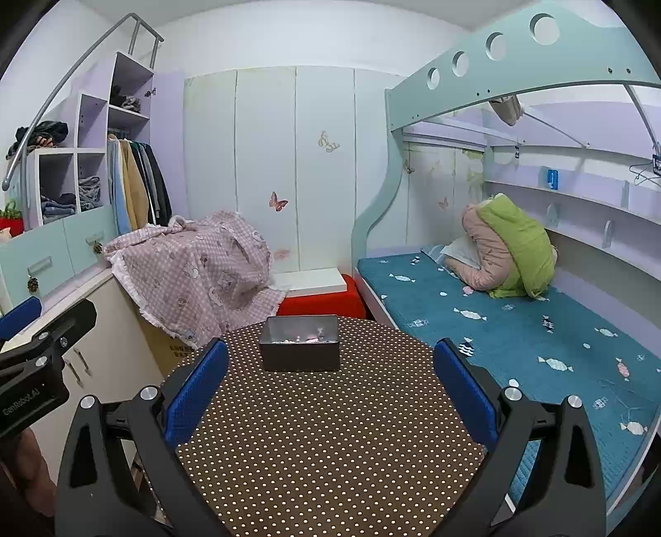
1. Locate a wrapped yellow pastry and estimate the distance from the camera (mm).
wrapped yellow pastry not found
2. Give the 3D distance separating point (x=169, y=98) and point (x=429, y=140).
1830 mm
